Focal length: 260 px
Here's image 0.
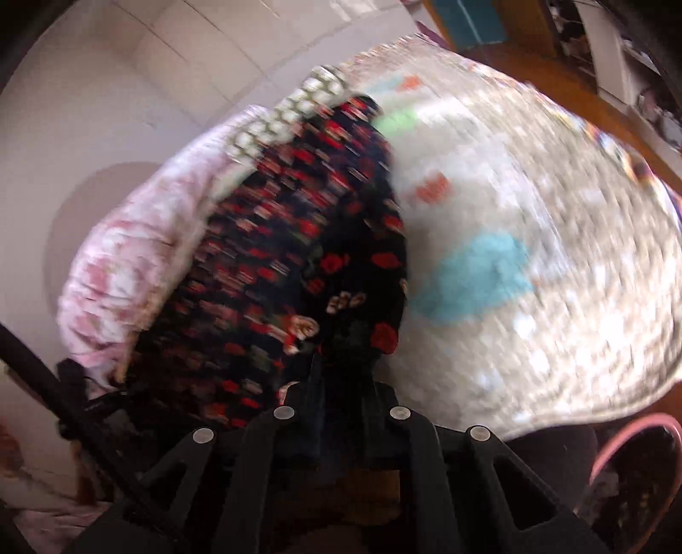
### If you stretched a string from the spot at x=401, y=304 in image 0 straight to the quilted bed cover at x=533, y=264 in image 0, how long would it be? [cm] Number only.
9.8

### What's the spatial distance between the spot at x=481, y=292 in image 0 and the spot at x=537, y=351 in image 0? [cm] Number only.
5.5

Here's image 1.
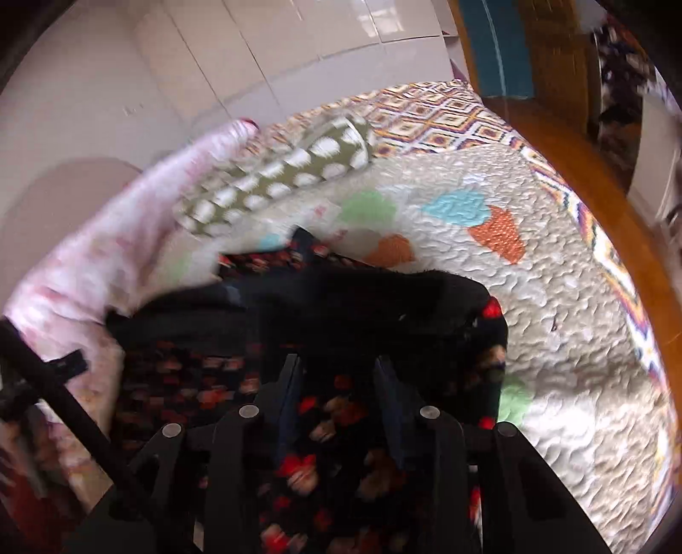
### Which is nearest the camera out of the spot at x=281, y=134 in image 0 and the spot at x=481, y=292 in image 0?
spot at x=481, y=292 in image 0

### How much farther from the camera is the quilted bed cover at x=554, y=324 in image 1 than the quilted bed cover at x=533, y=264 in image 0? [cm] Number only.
4.4

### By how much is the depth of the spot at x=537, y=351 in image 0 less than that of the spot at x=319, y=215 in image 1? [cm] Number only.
28.8

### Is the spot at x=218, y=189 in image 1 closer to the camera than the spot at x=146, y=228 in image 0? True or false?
True.

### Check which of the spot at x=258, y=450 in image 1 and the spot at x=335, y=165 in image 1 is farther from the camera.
spot at x=335, y=165 in image 1

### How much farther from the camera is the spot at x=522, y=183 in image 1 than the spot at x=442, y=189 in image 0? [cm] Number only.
9.0

